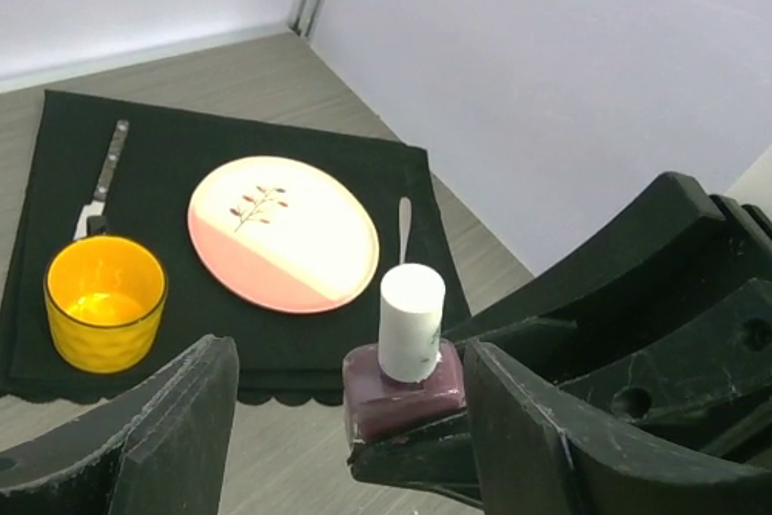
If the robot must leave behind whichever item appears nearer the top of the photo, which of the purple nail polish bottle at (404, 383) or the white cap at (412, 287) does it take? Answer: the purple nail polish bottle
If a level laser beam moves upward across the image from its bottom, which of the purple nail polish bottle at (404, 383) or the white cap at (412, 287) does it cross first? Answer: the purple nail polish bottle
